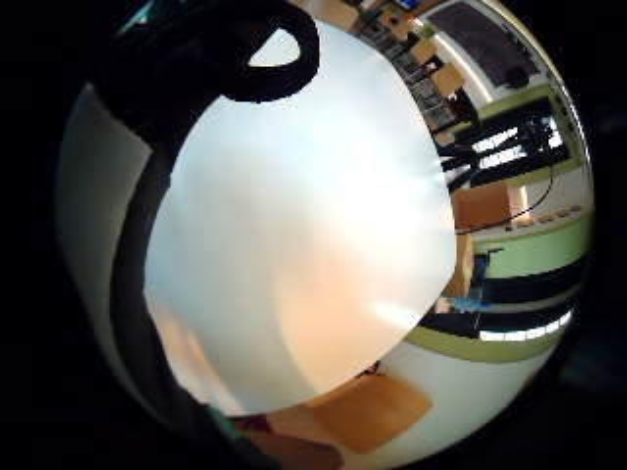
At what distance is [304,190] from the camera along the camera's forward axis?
11.2 centimetres

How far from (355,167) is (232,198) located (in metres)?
0.12

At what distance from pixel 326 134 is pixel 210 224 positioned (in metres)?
0.12

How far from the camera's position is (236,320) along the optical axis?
0.08 m

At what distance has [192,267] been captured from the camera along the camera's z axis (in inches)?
2.94

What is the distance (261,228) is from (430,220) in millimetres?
258

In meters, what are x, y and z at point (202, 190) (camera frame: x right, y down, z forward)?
(-0.076, -0.023, 0.080)

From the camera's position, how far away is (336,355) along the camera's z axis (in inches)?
4.38

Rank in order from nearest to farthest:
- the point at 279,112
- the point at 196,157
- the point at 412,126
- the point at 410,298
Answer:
1. the point at 196,157
2. the point at 279,112
3. the point at 410,298
4. the point at 412,126

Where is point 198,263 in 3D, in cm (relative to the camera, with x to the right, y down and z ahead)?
(-7.7, 2.4, 7.7)

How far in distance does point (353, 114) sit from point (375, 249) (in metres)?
0.16

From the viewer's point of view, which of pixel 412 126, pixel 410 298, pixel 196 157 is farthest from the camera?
pixel 412 126

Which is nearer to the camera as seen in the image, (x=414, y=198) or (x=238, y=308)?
(x=238, y=308)

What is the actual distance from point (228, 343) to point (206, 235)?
80 mm

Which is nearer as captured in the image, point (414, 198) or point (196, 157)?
point (196, 157)

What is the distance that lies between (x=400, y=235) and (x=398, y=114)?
0.789ft

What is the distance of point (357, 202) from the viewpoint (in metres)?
0.14

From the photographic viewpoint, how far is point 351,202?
13.3 centimetres

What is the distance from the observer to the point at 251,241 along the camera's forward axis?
0.304 feet

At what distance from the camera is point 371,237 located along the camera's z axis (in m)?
0.14

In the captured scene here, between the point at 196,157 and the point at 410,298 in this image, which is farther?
the point at 410,298

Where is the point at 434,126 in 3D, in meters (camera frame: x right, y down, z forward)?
(2.749, -2.375, 2.447)

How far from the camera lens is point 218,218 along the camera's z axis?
0.275 ft
